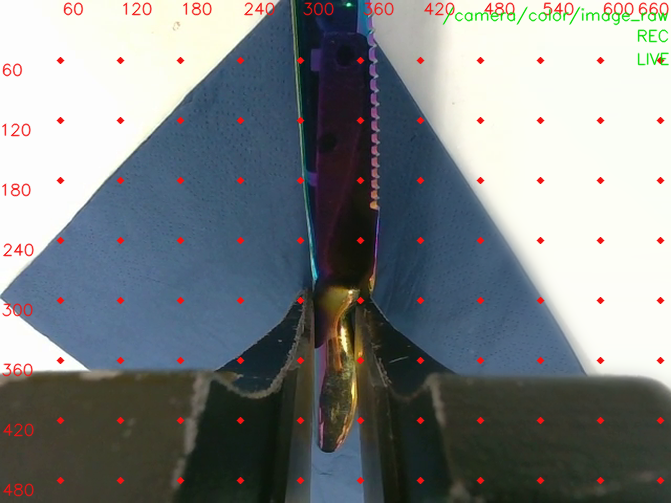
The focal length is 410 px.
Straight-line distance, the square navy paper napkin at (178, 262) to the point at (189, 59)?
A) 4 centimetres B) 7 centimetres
B
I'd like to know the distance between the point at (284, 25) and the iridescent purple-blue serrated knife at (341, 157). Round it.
4 centimetres
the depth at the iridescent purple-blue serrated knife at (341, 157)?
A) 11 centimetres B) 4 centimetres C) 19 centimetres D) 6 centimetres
A
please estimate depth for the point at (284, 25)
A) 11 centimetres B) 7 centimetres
A
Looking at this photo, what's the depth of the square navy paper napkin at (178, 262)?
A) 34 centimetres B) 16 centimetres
B
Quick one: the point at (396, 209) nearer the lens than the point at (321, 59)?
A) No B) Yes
A
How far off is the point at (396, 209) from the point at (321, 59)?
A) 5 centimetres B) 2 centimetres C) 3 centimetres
A
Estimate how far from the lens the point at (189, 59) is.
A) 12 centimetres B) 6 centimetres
A
